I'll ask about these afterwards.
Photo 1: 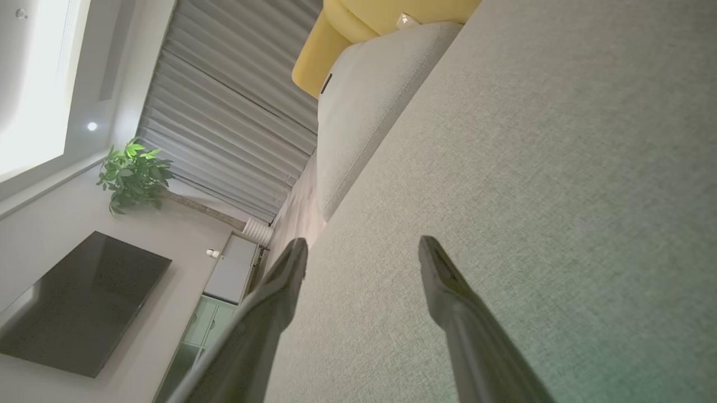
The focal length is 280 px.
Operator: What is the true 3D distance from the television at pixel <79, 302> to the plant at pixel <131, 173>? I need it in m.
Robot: 1.49
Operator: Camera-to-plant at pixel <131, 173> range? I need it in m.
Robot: 2.93
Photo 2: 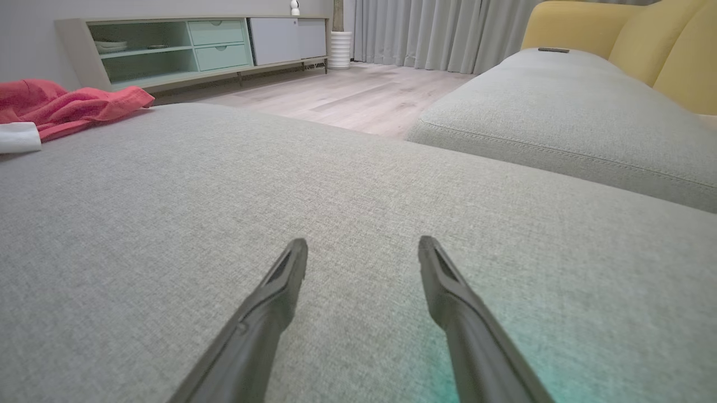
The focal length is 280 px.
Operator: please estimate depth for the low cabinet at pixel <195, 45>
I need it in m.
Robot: 1.77
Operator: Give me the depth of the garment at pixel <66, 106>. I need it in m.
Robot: 0.30
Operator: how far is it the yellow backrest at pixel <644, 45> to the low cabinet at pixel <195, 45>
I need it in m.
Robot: 2.48
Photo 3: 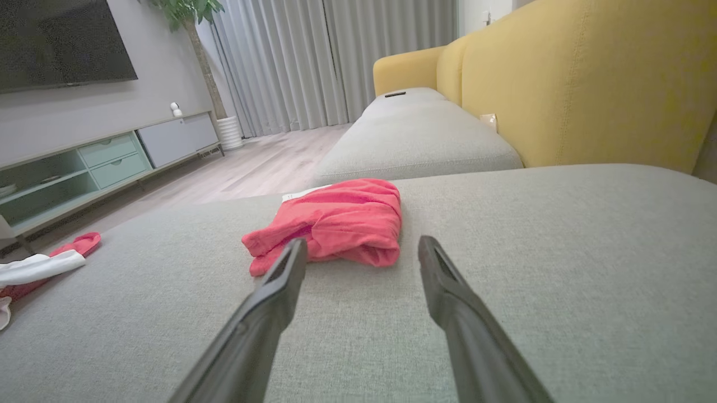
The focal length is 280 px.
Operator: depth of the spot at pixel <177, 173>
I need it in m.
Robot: 2.71
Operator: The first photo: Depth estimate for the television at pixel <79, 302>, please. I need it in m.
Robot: 2.04
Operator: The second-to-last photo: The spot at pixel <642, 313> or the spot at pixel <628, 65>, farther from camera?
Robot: spot at pixel <628, 65>
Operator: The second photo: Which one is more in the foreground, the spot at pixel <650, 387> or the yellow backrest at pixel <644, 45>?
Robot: spot at pixel <650, 387>
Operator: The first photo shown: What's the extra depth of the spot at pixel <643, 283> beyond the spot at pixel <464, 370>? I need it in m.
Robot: 0.04
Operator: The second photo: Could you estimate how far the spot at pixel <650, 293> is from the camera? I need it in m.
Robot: 0.11
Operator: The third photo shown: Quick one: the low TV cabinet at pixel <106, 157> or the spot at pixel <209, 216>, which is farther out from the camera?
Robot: low TV cabinet at pixel <106, 157>
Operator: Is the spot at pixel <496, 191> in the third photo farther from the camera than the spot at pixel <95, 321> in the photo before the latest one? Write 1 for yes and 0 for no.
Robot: 1
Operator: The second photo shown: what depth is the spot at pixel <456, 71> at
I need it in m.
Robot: 3.30
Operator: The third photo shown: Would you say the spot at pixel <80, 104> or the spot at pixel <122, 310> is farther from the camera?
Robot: spot at pixel <80, 104>
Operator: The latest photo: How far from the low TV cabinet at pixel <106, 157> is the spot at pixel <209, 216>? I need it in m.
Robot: 2.14
